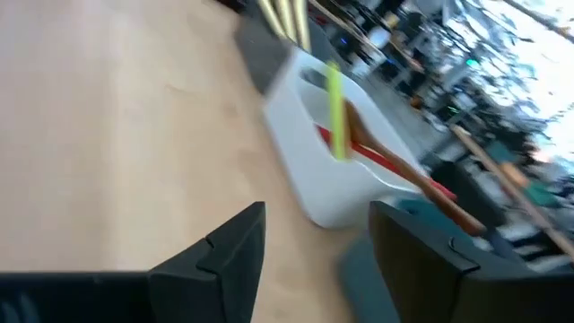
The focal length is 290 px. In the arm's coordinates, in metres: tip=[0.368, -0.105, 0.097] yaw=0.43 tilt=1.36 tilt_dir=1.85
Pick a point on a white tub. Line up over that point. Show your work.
White tub: at (327, 175)
Going straight down, the gripper lands: below the picture
Gap right in the picture ≈ 0.066 m
Gap up in the picture ≈ 0.130 m
Picture right, in the arm's axes = (cos(yaw), sin(yaw)) = (cos(0.43), sin(0.43)) = (0.909, 0.417)
Picture up, in the arm's axes = (-sin(yaw), cos(yaw)) = (-0.417, 0.909)
Move = gap right × picture right + gap up × picture up = 0.066 × (0.909, 0.417) + 0.130 × (-0.417, 0.909) = (0.006, 0.146) m
Goal = tip + move = (0.368, -0.105) + (0.006, 0.146) = (0.374, 0.041) m
Length of the move = √(0.006² + 0.146²) = 0.146 m
Lined up already (within 0.02 m)? 0.146 ≥ 0.02, so no
